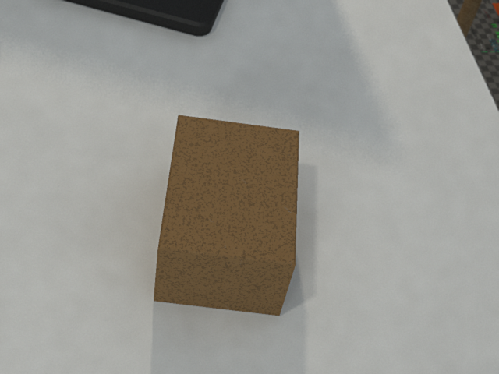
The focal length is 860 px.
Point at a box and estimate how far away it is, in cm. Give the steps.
Position in the image: (229, 216)
Endpoints: (220, 308), (242, 123)
Span in pixels = √((242 - 220)² + (308 - 123)²) = 186 px
Real span ≈ 9.8 cm
Depth = focal length · real span / span in pixels = 860 · 9.8 / 186 = 45.3 cm
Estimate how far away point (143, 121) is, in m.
0.513
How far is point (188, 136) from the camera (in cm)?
44.5
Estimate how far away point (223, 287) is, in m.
0.423
